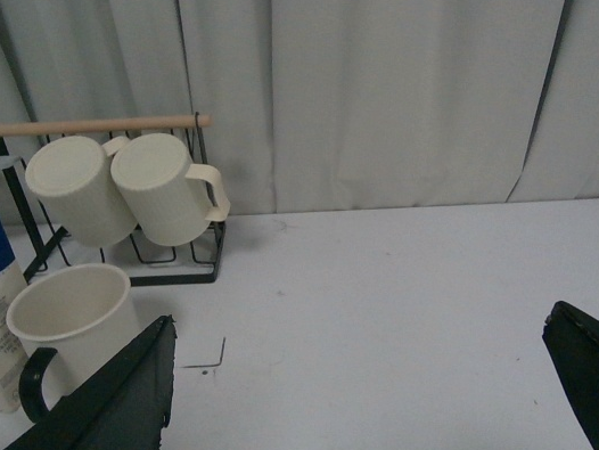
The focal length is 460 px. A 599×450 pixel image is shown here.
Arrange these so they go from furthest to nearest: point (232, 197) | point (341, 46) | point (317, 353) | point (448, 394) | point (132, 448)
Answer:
point (232, 197) → point (341, 46) → point (317, 353) → point (448, 394) → point (132, 448)

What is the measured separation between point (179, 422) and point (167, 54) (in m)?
0.373

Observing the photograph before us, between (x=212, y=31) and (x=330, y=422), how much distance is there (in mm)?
404

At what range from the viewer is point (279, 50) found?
0.499 metres

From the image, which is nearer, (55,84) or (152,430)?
(152,430)

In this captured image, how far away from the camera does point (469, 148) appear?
596mm

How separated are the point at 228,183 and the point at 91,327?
312 mm

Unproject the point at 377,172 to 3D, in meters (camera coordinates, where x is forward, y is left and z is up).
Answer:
(0.619, -0.107, 0.072)

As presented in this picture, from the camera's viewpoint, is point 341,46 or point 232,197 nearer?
point 341,46

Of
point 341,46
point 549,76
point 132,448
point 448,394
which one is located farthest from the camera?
point 549,76

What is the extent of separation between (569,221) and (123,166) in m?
0.578

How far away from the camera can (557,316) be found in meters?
0.096

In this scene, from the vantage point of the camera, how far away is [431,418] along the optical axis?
0.372m

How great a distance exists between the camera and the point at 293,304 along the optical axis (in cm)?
49.4

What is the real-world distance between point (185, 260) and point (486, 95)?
41.9 centimetres

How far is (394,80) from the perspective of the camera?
1.747 ft

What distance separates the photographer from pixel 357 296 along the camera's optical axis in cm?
50.2

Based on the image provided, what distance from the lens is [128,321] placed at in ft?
1.256

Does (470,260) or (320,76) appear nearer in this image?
(320,76)

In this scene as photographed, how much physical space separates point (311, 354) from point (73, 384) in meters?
0.205

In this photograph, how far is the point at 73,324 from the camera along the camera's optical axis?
423 mm

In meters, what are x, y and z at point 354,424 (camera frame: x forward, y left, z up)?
(0.369, -0.045, -0.162)

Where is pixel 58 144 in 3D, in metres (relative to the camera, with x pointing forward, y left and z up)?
(0.447, 0.238, 0.080)
